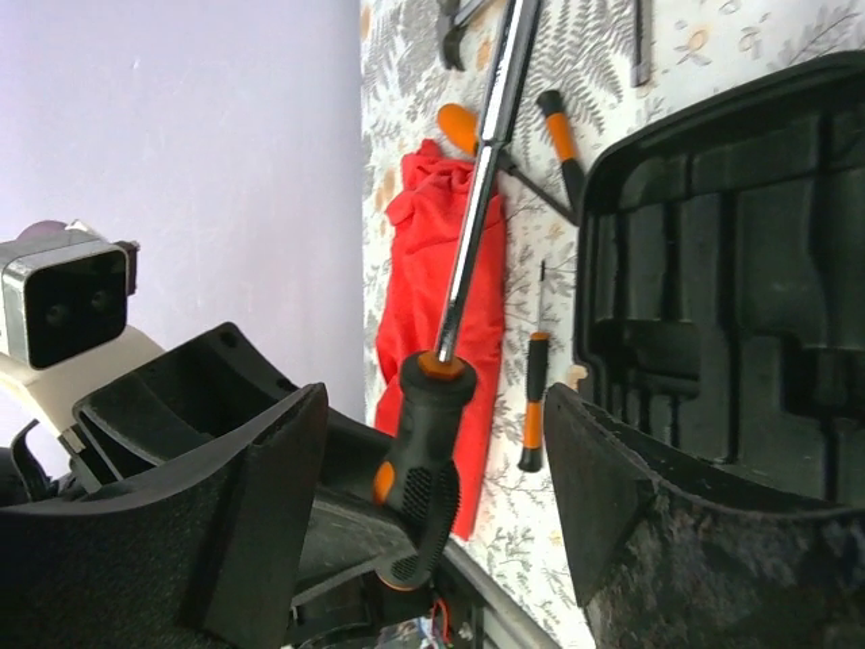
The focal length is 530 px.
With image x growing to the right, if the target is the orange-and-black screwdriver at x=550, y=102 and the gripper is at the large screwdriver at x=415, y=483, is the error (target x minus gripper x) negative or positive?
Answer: positive
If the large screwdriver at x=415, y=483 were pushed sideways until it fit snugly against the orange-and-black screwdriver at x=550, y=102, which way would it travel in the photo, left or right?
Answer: right
